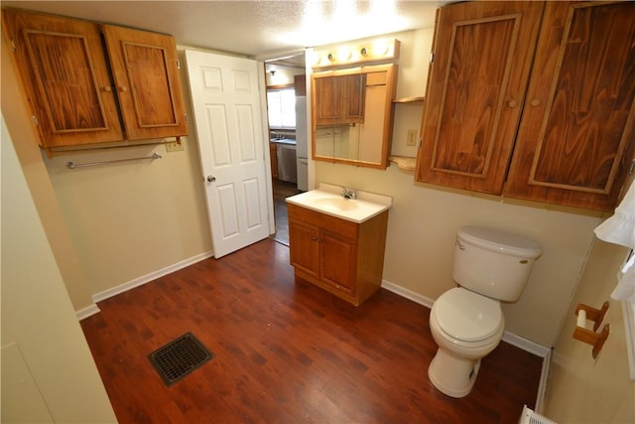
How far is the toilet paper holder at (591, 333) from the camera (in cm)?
96.9
